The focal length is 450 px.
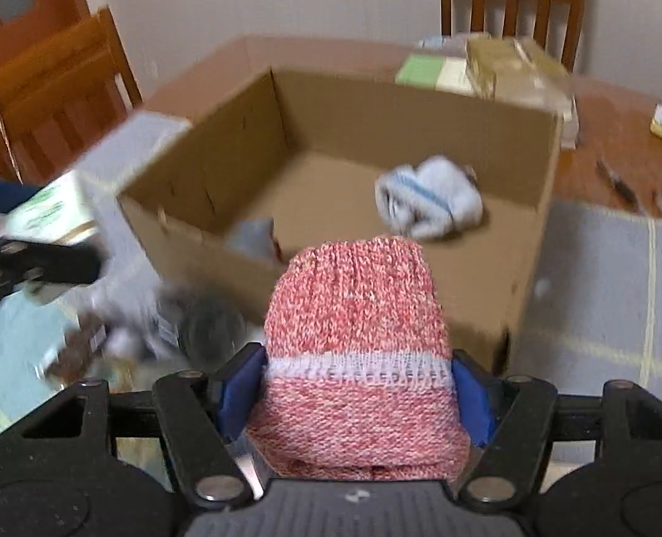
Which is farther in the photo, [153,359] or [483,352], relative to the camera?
[153,359]

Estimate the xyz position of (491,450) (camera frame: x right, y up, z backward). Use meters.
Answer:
(0.026, -0.030, -0.067)

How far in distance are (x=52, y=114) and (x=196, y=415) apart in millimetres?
956

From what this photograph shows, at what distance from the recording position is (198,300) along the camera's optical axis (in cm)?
29.9

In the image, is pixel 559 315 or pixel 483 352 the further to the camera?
pixel 559 315

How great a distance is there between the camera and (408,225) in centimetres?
38.1

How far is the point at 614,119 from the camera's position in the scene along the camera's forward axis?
48.4cm

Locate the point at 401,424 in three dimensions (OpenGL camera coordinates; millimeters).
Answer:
(18, -41, -114)

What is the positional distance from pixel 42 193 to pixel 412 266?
0.625 feet

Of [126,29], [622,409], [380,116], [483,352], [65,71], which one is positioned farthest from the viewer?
[126,29]

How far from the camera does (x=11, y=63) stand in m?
0.684

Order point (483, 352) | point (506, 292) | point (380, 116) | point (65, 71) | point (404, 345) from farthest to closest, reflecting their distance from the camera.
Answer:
point (65, 71) → point (380, 116) → point (506, 292) → point (483, 352) → point (404, 345)

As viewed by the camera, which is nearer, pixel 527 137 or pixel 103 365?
pixel 103 365

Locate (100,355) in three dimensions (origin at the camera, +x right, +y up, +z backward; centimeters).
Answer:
(-18.3, -7.0, -32.8)

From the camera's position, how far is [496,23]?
101.3 centimetres

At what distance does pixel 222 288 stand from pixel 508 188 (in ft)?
0.866

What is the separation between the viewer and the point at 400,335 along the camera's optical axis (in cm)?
12.6

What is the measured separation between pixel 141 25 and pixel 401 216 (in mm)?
1893

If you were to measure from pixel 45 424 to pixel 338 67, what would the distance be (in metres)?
0.670

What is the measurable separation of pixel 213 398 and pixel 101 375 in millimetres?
248

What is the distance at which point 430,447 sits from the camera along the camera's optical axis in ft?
0.369

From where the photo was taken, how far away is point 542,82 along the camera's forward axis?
1.352ft

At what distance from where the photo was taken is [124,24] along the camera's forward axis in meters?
1.741
